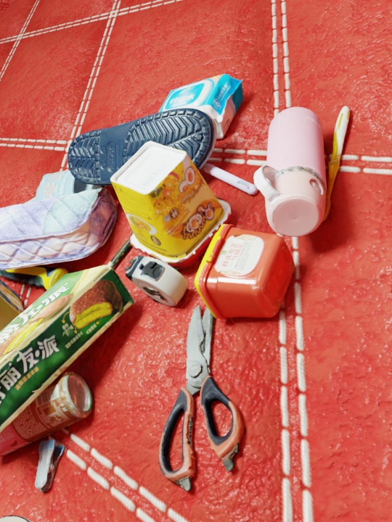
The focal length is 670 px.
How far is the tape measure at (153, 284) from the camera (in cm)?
80.1
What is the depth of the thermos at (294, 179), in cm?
75.0
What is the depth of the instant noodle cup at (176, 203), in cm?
82.9
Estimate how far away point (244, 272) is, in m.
0.668
